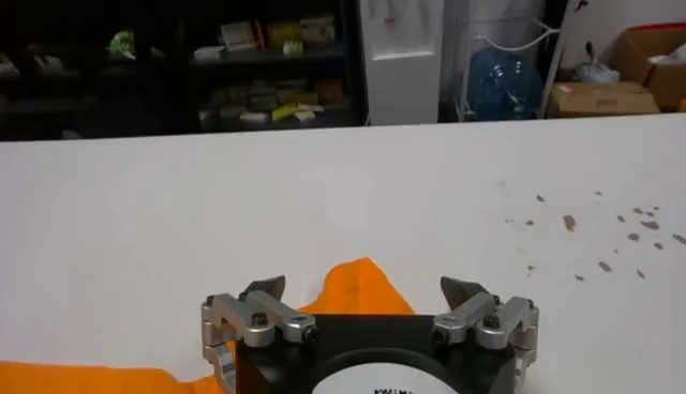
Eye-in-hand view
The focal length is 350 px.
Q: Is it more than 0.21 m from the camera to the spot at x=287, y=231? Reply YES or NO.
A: YES
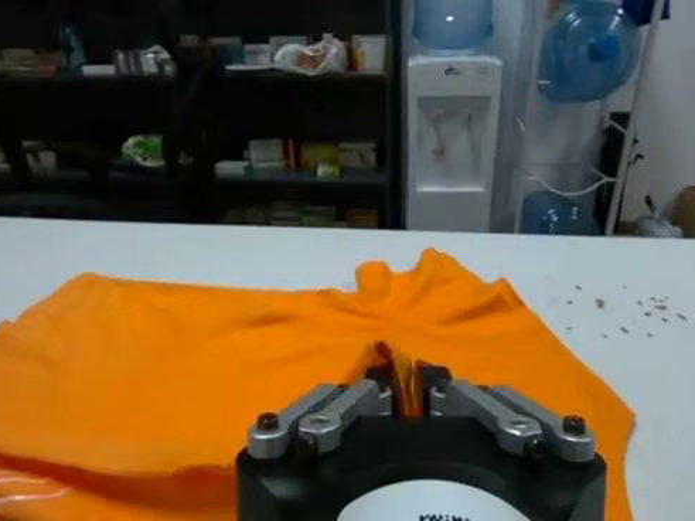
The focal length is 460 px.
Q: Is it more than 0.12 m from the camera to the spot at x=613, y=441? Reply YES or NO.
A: YES
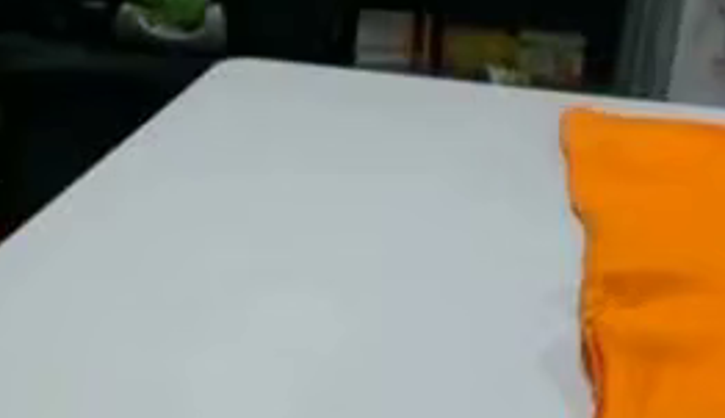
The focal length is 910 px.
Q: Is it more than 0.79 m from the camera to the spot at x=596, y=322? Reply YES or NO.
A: NO
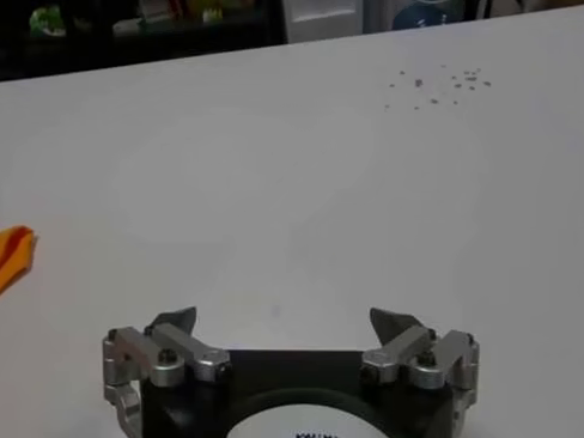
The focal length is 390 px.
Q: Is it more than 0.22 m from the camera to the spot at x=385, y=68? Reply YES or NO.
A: YES
